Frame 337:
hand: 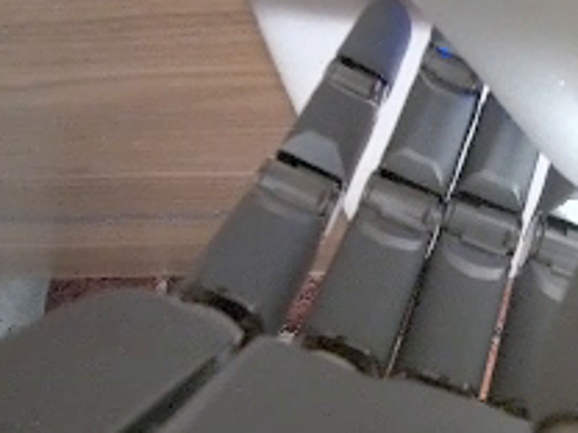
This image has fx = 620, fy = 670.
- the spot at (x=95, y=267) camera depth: 70.9 centimeters.
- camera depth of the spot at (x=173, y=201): 43.1 centimeters.
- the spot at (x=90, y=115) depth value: 30.3 centimeters.
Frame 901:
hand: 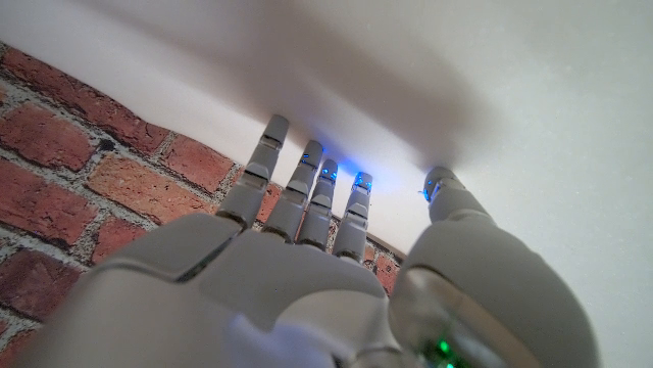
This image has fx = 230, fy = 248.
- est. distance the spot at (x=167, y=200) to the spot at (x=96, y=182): 8.4 centimeters.
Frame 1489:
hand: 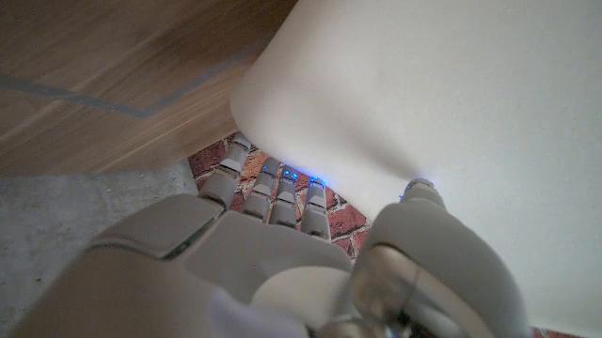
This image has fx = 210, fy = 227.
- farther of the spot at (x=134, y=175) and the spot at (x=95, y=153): The spot at (x=134, y=175).
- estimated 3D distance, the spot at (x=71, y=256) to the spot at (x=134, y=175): 20.7 centimeters.
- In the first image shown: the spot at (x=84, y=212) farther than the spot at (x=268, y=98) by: 20.9 centimeters.
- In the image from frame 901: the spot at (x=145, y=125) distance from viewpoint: 32.8 centimeters.
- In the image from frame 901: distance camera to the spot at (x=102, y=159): 30.5 centimeters.
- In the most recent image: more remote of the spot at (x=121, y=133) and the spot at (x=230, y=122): The spot at (x=230, y=122).
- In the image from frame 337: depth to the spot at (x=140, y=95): 27.7 centimeters.
